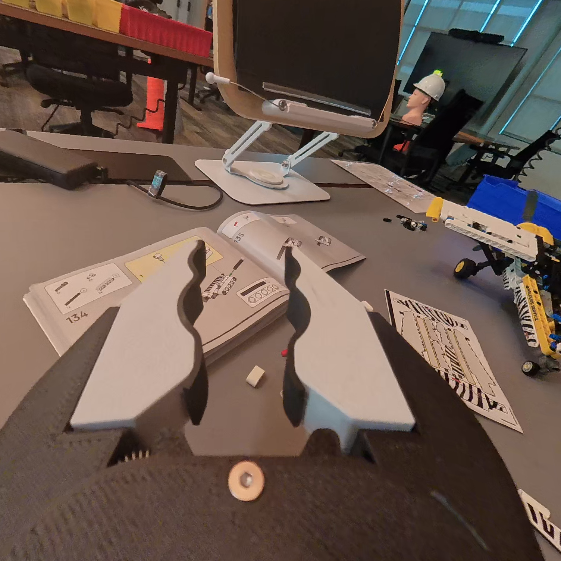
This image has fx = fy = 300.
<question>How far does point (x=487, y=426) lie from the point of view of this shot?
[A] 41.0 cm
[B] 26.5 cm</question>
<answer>B</answer>
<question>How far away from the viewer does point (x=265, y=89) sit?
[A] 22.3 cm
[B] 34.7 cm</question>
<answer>B</answer>
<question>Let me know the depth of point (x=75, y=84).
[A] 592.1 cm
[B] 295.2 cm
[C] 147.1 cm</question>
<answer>C</answer>
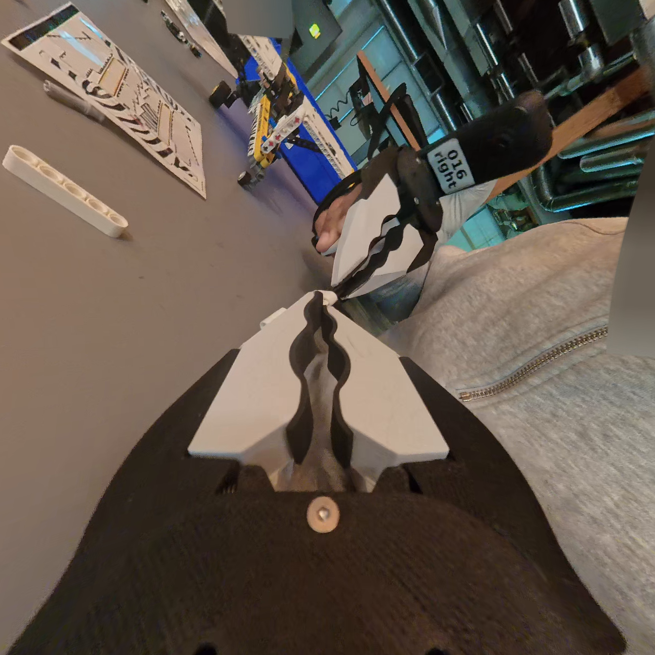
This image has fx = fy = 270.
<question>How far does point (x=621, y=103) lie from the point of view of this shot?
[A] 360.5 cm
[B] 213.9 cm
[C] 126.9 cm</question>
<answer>B</answer>
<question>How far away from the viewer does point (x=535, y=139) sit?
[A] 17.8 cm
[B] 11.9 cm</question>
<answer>A</answer>
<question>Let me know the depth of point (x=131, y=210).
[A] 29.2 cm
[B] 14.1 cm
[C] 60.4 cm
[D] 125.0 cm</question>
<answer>B</answer>
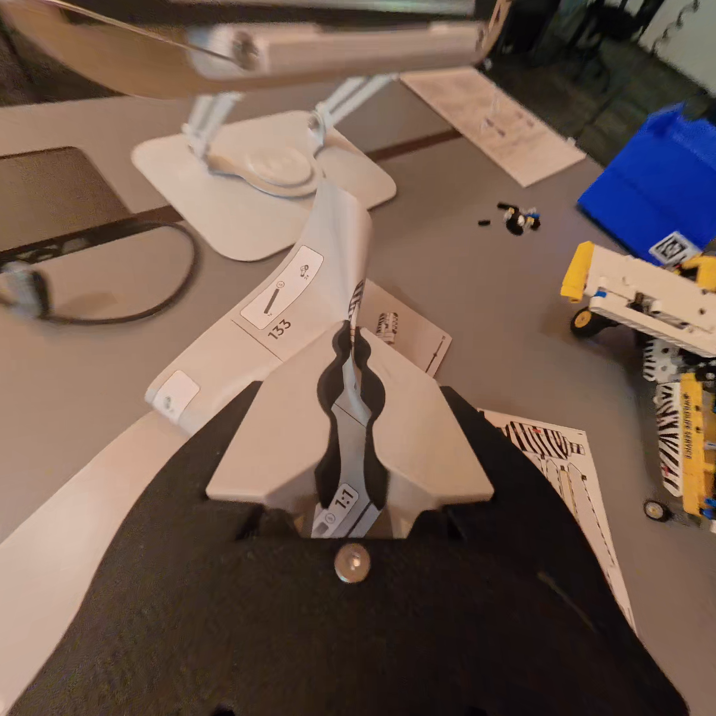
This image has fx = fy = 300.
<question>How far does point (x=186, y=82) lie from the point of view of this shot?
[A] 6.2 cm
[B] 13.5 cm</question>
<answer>B</answer>
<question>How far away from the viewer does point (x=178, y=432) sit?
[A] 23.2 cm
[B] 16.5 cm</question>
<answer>B</answer>
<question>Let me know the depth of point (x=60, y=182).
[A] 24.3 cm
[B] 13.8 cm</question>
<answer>A</answer>
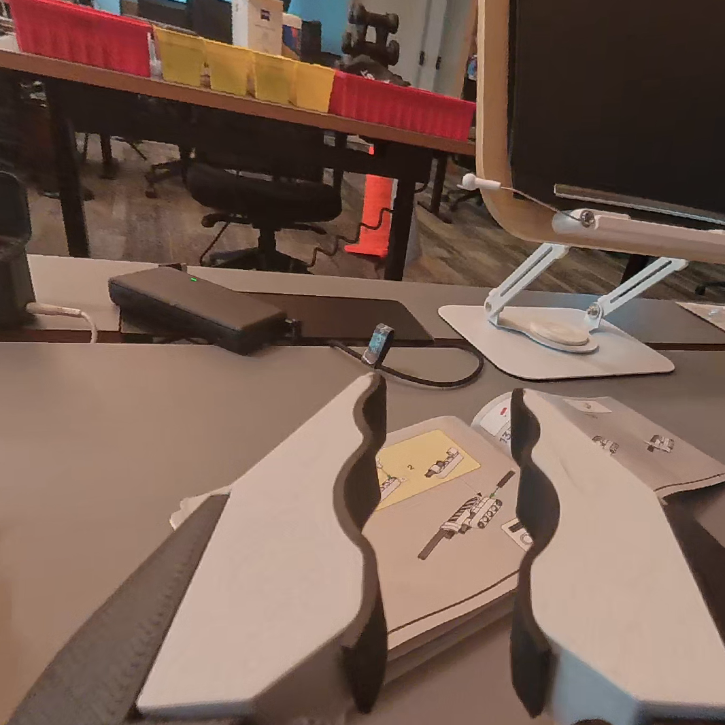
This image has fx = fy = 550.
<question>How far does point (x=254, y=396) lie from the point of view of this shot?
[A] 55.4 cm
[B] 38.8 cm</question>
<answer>B</answer>
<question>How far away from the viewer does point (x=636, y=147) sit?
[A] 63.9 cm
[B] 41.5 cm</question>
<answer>B</answer>
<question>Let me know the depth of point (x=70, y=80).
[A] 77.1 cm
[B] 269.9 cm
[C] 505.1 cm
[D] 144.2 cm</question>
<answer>D</answer>
